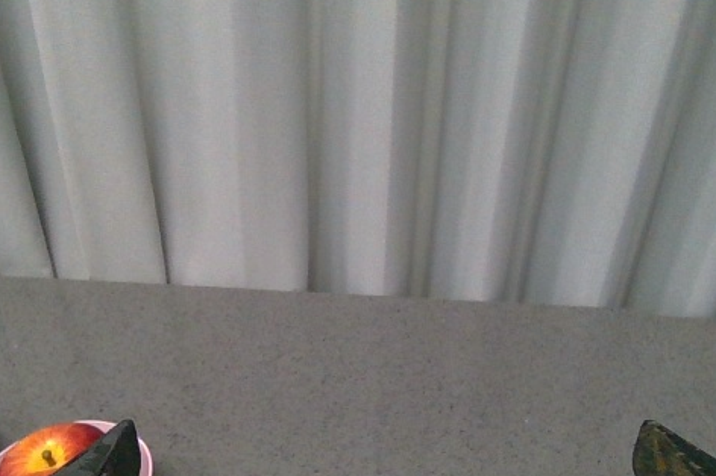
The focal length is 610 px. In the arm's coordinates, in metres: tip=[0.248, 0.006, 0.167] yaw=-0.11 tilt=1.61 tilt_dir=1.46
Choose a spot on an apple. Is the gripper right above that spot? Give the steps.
Apple: at (49, 447)
Spot straight below the gripper: below the image
Error right in the image ≈ -0.196 m
Error up in the image ≈ 0.229 m
Image right, in the arm's axes = (cos(yaw), sin(yaw)) = (cos(-0.11), sin(-0.11)) = (0.994, -0.110)
Image up, in the arm's axes = (-sin(yaw), cos(yaw)) = (0.110, 0.994)
Move = error right × image right + error up × image up = -0.196 × (0.994, -0.110) + 0.229 × (0.110, 0.994) = (-0.170, 0.249) m
Target = tip + move = (0.248, 0.006) + (-0.170, 0.249) = (0.078, 0.255) m
Length of the move = √((-0.170)² + 0.249²) = 0.301 m
Lined up (within 0.02 m)? 0.301 ≥ 0.02, so no
